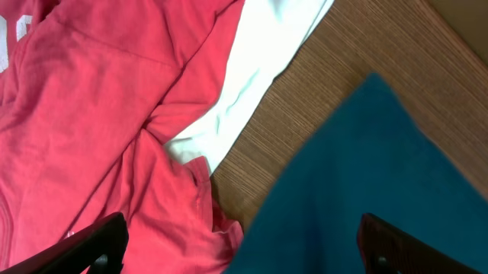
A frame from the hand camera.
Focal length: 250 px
From the tips of the fingers, how far is it to the blue cloth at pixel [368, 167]?
Answer:
21.9 cm
